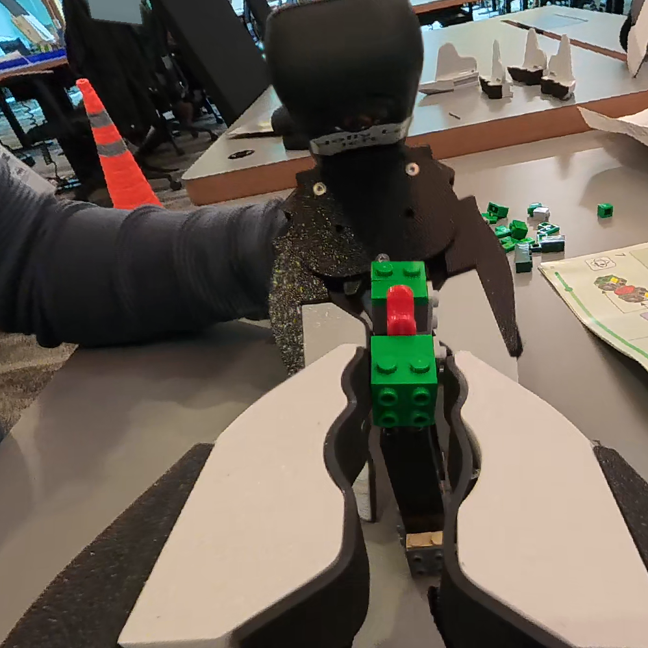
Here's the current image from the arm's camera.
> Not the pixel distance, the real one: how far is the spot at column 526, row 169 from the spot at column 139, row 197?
My estimate is 239.4 cm.
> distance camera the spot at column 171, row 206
It's about 293.3 cm away.
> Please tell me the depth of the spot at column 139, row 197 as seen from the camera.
About 266.0 cm.
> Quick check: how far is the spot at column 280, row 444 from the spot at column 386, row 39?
Roughly 11.5 cm.
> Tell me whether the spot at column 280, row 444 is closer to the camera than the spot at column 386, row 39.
yes
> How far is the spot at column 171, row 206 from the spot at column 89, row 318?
Somewhere around 266.7 cm.
